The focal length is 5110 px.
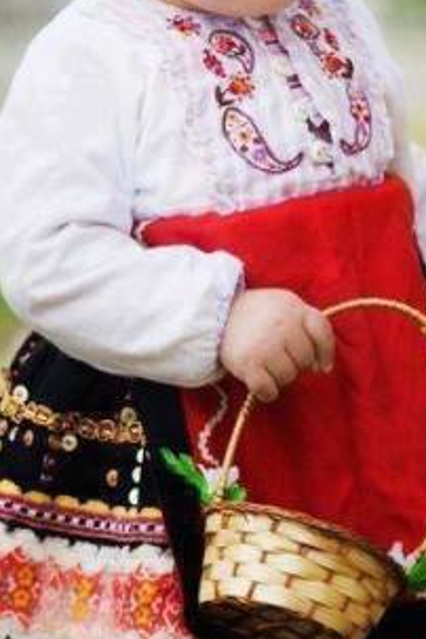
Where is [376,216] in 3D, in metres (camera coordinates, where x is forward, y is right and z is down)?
(4.83, 0.15, -0.10)

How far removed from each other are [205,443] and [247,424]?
43 millimetres

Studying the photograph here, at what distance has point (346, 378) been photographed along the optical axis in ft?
15.4

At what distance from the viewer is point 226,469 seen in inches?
176

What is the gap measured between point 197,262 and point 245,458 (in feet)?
0.62

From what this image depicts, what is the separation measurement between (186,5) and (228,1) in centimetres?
11

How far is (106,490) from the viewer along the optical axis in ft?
15.5

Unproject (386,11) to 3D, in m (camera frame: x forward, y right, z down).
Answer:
(16.52, 0.56, -1.00)

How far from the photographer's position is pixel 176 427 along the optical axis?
4658mm

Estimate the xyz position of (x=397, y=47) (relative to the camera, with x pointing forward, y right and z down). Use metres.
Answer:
(16.56, 0.60, -0.88)

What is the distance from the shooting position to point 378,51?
5.16 m

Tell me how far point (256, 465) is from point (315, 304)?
0.16m

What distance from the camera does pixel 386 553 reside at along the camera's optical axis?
4.46m

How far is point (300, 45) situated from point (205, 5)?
0.51 ft

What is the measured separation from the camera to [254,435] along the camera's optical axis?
4.64 meters

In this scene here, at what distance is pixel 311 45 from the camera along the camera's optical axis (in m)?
4.96

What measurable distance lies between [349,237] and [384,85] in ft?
1.22

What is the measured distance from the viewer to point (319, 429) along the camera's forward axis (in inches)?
183
